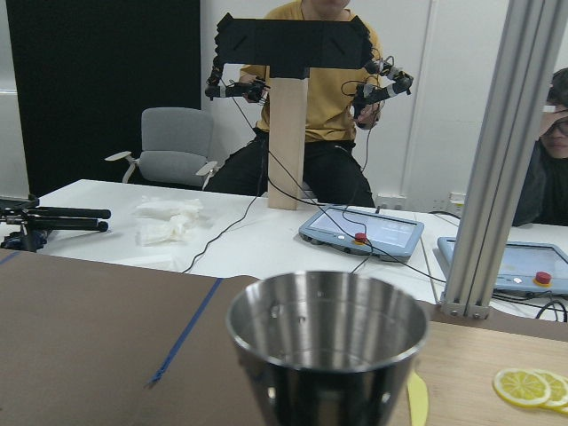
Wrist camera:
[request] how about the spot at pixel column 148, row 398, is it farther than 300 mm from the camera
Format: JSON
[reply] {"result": true}
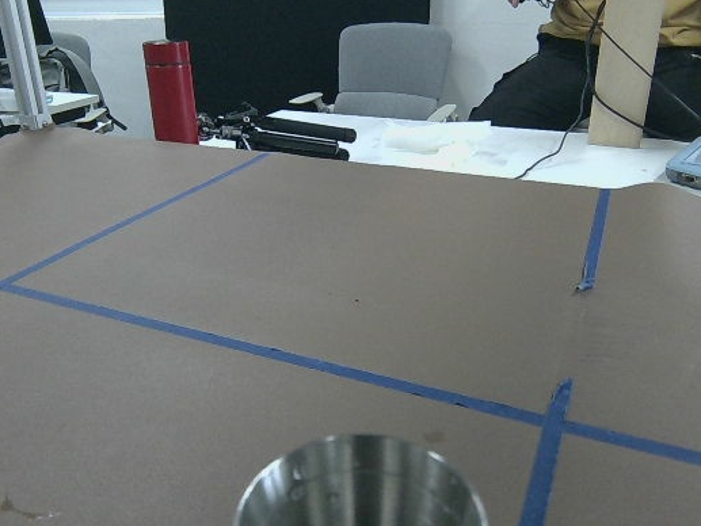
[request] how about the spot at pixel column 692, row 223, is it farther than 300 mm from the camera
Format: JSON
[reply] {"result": true}
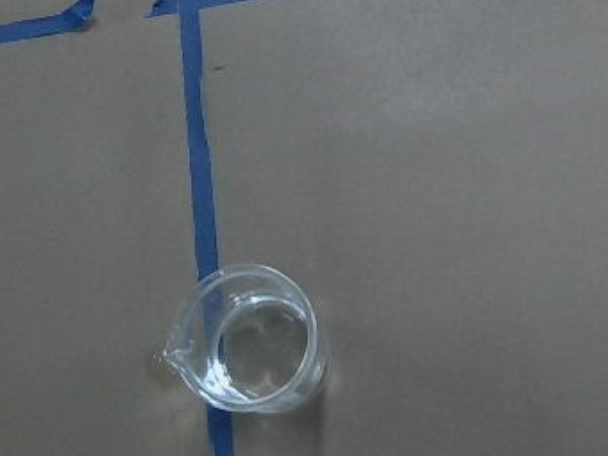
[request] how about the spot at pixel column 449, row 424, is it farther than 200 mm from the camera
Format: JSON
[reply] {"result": true}
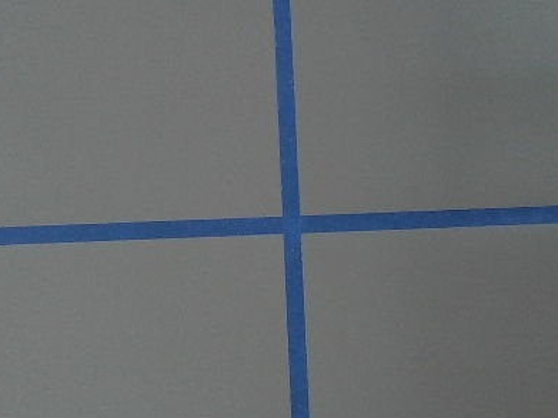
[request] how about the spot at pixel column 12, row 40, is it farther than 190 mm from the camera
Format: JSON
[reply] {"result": true}
